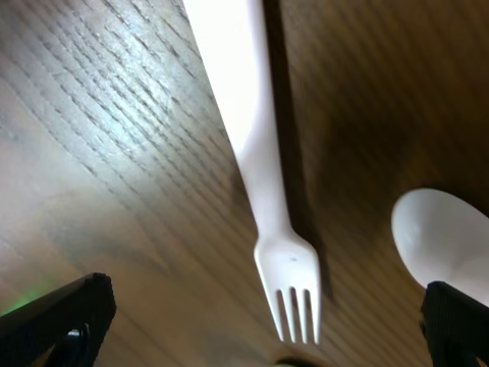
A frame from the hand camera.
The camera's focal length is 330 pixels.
Ignoring sideways offset, the white utensil near (456, 250) is ahead of the fingertips along the gripper's axis by 2.4 cm.
In the wrist camera view, aligning the jaws with the white utensil near (456, 250) takes a move of 6.8 cm right and 0.1 cm up.
From the hand's current position, the white fork near (228, 21) is to the left.
The fingertips would draw even with the white fork near (228, 21) after a forward move of 3.3 cm.
